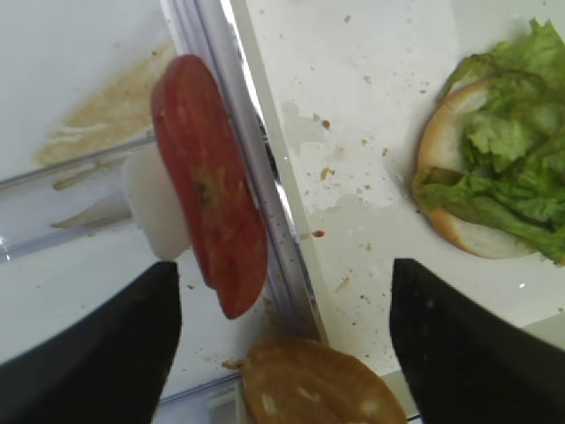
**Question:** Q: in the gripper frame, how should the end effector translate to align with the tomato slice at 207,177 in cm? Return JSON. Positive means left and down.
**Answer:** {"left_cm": 2.5, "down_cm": -2.4}

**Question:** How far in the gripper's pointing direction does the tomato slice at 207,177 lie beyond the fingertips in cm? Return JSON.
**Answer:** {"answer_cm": 2.7}

